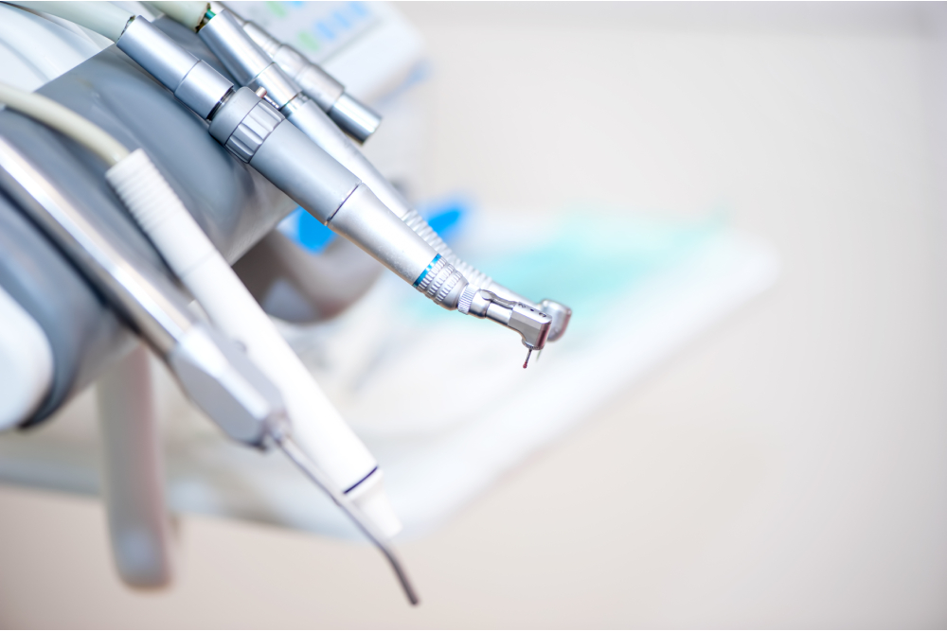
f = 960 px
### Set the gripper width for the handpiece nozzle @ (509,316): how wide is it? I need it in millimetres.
9 mm

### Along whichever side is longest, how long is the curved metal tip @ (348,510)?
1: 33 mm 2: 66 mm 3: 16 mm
2

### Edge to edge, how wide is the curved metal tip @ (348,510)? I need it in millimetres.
4 mm

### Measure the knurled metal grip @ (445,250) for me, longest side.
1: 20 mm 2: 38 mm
2

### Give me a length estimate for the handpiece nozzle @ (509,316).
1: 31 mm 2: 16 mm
1

